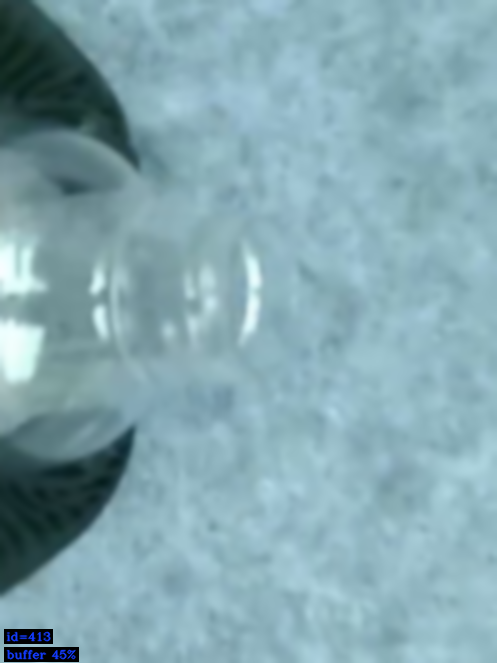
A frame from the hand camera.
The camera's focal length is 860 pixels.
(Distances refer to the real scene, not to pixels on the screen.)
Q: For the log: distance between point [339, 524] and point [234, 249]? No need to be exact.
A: Somewhere around 4 cm.
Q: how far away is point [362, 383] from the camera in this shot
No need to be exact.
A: That's 12 cm.
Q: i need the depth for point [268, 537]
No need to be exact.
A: The camera is 12 cm from point [268, 537].
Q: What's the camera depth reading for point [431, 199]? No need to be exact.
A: Roughly 11 cm.
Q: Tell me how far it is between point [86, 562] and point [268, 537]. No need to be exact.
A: I get 3 cm.
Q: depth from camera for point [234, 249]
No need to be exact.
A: I'd say 12 cm.
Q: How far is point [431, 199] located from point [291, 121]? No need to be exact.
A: I'd say 2 cm.
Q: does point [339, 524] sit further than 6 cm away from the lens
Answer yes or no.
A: yes
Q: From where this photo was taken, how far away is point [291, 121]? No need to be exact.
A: Depth: 12 cm.
